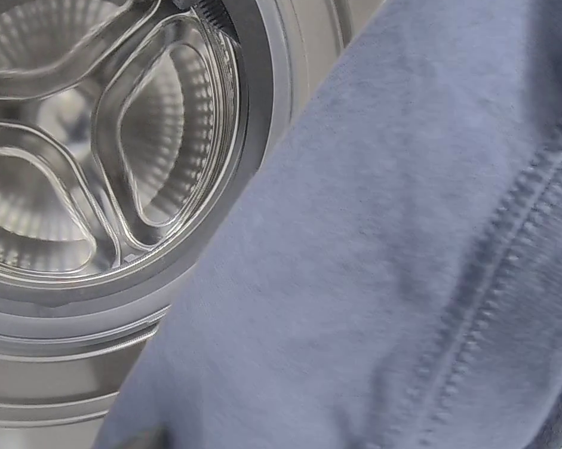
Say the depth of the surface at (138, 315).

0.208 m

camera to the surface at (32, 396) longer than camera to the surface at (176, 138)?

no

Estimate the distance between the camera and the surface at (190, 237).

0.282 m

